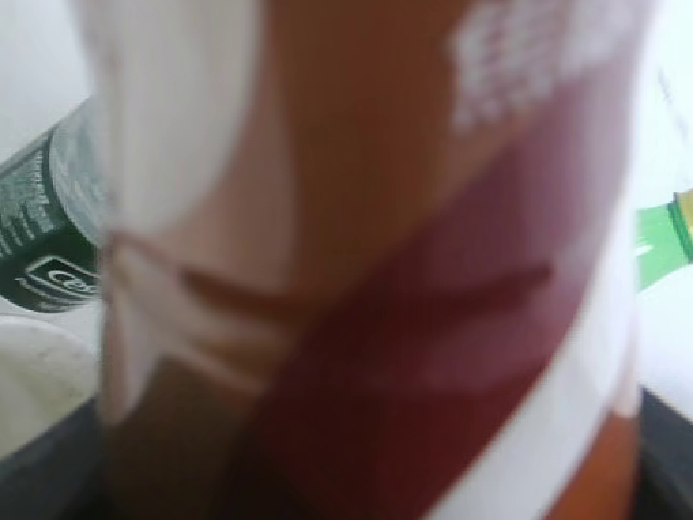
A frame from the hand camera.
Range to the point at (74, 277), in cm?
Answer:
22.3
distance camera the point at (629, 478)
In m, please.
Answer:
0.073
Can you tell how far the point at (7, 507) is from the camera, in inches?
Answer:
2.7
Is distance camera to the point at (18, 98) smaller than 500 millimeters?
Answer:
Yes.
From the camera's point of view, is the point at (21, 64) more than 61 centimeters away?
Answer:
No.
